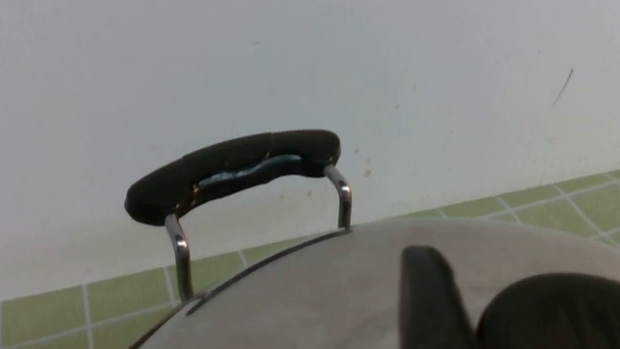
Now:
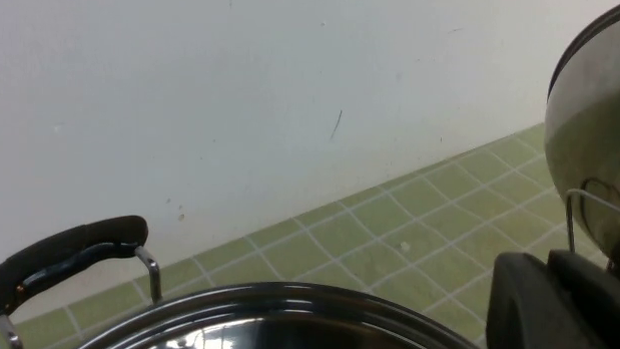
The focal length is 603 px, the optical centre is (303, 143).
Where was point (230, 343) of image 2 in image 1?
hidden
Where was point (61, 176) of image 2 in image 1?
[248, 105]
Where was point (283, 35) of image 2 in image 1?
out of view
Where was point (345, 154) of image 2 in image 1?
[568, 126]
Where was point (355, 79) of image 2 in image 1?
[594, 30]
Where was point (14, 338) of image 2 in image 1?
[181, 243]
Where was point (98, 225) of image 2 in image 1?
[286, 135]
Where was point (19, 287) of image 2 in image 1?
[194, 187]
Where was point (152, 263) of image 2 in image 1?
[344, 186]
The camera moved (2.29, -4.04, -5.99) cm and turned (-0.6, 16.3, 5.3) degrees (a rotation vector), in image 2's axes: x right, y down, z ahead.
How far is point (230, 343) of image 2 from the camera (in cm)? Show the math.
Same point in image 1: hidden, so can't triangulate
Depth by eye: about 28.6 cm
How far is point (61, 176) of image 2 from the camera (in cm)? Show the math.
Same point in image 1: (248, 105)
Lens distortion: small
Corrected for the turn = (248, 105) rotated by (0.6, -16.3, -5.3) degrees = (62, 110)
Parallax in y = 110 - 176 = -66 px
Pixels from centre = 110 - 143 = -33 px
Depth = (focal length * move down - pixels from centre * move ahead) / parallax = (603 * (-4.04) - (-33) * (-5.99)) / (-66) = (-2436.12 - 197.67) / (-66) = -2633.79 / (-66) = 39.9 cm
